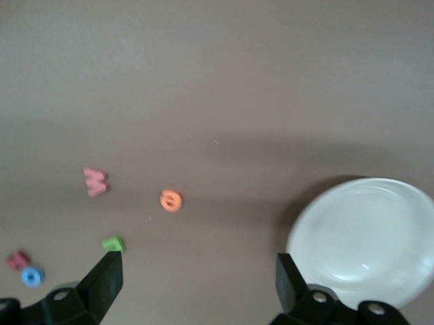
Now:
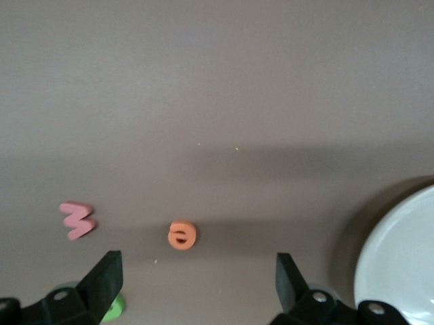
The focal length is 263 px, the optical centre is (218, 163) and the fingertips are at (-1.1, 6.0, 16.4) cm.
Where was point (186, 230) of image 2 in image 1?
[175, 197]
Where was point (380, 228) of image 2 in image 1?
[306, 210]
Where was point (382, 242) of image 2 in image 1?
[305, 221]
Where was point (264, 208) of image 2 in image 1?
[233, 187]
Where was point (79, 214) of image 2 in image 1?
[98, 178]
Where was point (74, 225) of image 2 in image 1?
[93, 186]
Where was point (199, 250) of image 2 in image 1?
[182, 212]
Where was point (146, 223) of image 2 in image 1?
[145, 189]
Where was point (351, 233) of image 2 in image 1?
[288, 213]
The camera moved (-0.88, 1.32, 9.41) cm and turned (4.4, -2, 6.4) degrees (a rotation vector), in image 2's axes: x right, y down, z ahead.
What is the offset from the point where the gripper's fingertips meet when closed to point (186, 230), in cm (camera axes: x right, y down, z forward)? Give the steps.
Same point in image 1: (175, 197)
Lens distortion: small
Corrected for the turn = (175, 197) rotated by (-4.4, 2, -6.4) degrees = (189, 222)
Parallax in y = 222 - 230 = -8 px, too small to triangulate
Estimated depth: about 23.9 cm
Right of the camera = (x - centre x) * depth / focal length = (186 - 218) * 23.9 / 263 = -2.9 cm
Down from the camera = (y - centre y) * depth / focal length = (230 - 163) * 23.9 / 263 = 6.1 cm
Offset = (right, down, depth) - fingertips = (-2.9, 6.1, 23.9) - (-1.1, 6.0, 16.4) = (-1.8, 0.1, 7.5) cm
If I closed now, would that point be between the fingertips? no
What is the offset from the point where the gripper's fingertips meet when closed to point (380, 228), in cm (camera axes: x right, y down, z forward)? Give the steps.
Same point in image 1: (306, 210)
Lens distortion: small
Corrected for the turn = (306, 210) rotated by (-4.4, 2, -6.4) degrees = (324, 221)
Parallax in x = 324 - 380 = -56 px
Pixels from centre = 324 - 218 = 106 px
Depth = (focal length * move right - pixels from centre * move ahead) / parallax = (263 * (-0.88) - 106 * 9.41) / (-56) = (-231.44 - 997.46) / (-56) = -1228.9 / (-56) = 21.9 cm
Right of the camera = (x - centre x) * depth / focal length = (380 - 218) * 21.9 / 263 = 13.5 cm
Down from the camera = (y - centre y) * depth / focal length = (228 - 163) * 21.9 / 263 = 5.4 cm
Offset = (right, down, depth) - fingertips = (13.5, 5.4, 21.9) - (-1.1, 6.0, 16.4) = (14.6, -0.6, 5.5) cm
If I closed now, would that point be between the fingertips? no
